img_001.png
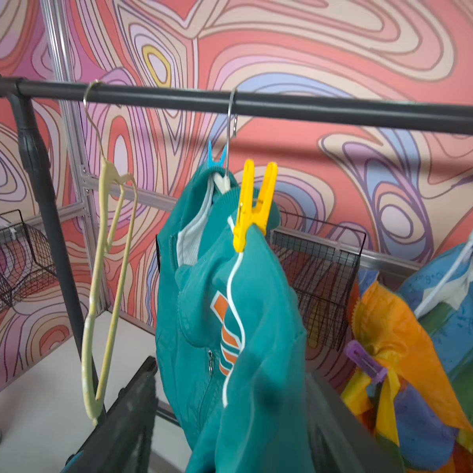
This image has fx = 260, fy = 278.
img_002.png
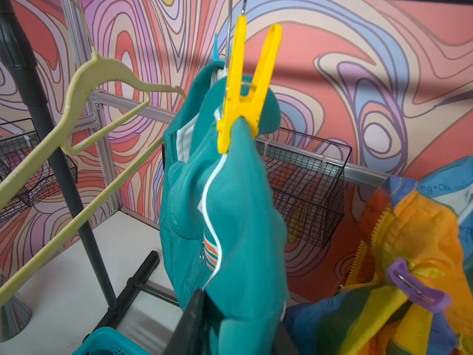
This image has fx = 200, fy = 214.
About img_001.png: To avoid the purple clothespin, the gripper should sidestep left.
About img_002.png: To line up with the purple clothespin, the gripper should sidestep right.
